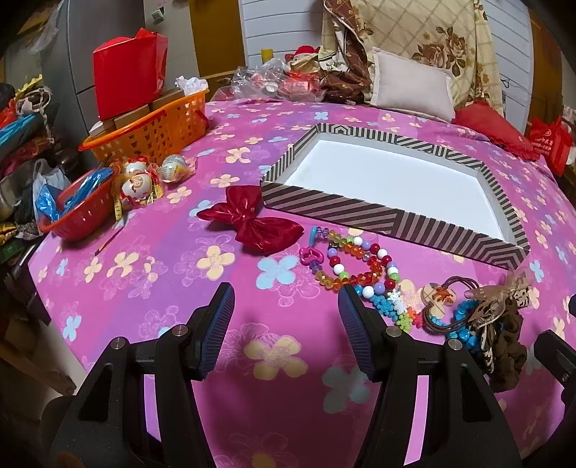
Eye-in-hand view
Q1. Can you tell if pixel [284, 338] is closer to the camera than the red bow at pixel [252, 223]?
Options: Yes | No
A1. Yes

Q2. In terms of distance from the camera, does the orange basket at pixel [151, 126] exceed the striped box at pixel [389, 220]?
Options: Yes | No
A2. Yes

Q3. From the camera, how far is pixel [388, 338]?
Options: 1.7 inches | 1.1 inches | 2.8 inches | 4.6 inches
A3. 2.8 inches

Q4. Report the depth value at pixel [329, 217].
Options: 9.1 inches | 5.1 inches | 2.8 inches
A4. 9.1 inches

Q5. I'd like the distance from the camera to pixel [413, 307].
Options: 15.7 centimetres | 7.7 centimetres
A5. 15.7 centimetres

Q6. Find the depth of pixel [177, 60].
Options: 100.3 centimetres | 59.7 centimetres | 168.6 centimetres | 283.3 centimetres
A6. 100.3 centimetres

